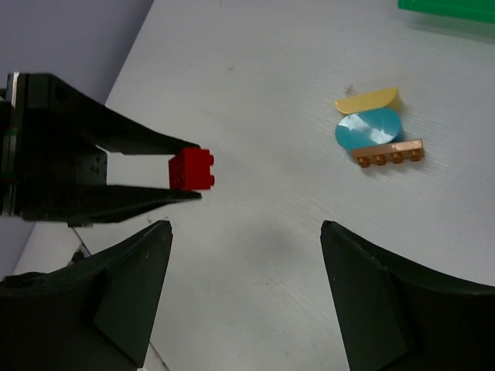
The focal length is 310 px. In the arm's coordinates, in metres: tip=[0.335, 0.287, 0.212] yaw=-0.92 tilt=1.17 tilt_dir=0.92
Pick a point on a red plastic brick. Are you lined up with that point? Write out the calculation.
Red plastic brick: pixel (189, 174)
Going straight down, the gripper lands at: (352, 243)
Gap right in the picture ~ -0.071 m
Gap up in the picture ~ 0.045 m
Picture right, in the arm's axes = (cos(yaw), sin(yaw)) = (cos(-0.92), sin(-0.92)) = (0.606, -0.796)
Picture up, in the arm's axes = (-sin(yaw), cos(yaw)) = (0.796, 0.606)
Move = gap right * picture right + gap up * picture up = -0.071 * (0.606, -0.796) + 0.045 * (0.796, 0.606) = (-0.007, 0.084) m
Goal = tip + move = (0.335, 0.287) + (-0.007, 0.084) = (0.328, 0.371) m
Length of the move = sqrt((-0.007)**2 + 0.084**2) = 0.084 m
Lined up (within 0.02 m)? 0.084 >= 0.02, so no
